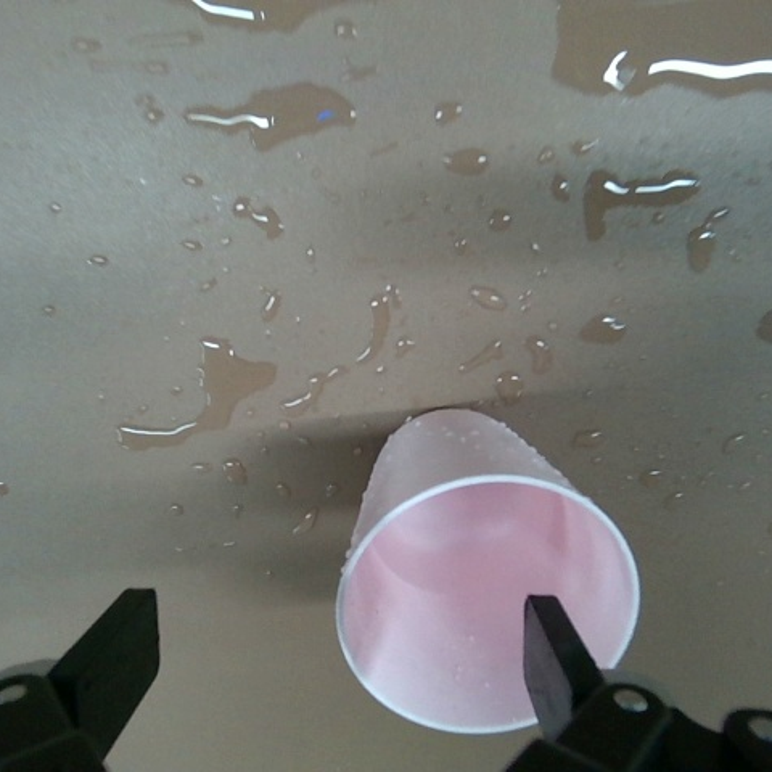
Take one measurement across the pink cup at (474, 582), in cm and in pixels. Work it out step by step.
Physical size ≈ 7.9 cm
Edges: (373, 697), (566, 479)
Size in the image = √((566 − 373)² + (697 − 479)²) = 291 px
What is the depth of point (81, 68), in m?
0.195
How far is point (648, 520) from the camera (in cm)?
24.6
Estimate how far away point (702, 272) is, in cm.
21.7
